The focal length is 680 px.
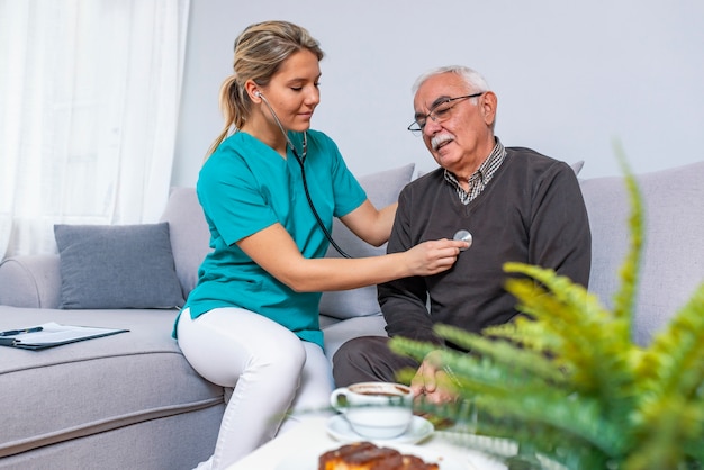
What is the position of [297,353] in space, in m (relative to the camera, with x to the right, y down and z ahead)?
(-0.12, 0.26, 1.50)

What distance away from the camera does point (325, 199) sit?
5.90ft

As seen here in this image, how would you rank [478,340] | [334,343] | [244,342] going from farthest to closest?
[334,343], [244,342], [478,340]

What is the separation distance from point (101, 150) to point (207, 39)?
27.8 inches

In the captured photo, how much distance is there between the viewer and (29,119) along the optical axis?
8.74 feet

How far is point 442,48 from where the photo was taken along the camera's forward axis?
2412 mm

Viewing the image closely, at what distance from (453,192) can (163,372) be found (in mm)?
826

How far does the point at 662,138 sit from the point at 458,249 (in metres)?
0.88

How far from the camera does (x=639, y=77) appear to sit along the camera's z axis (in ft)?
6.61

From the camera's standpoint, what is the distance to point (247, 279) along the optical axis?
65.9 inches

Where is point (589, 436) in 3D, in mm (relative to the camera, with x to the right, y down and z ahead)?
(135, 115, 389)

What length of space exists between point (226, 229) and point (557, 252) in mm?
742

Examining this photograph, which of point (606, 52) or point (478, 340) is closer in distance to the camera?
point (478, 340)

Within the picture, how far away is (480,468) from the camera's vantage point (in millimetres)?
839

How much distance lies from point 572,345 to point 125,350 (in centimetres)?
142

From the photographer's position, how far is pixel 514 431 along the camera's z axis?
41cm

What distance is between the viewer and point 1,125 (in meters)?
2.60

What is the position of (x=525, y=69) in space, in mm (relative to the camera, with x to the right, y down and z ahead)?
(565, -540, 2225)

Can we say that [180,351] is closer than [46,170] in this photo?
Yes

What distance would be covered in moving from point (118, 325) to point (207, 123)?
142 centimetres

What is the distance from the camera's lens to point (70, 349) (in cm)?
156

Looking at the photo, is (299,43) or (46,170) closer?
(299,43)

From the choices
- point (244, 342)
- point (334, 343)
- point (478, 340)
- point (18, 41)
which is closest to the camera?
point (478, 340)
